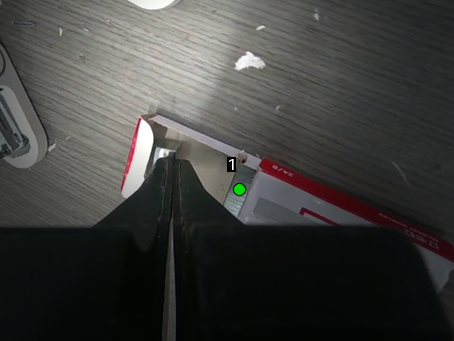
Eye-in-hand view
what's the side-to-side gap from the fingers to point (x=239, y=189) right 25 millimeters
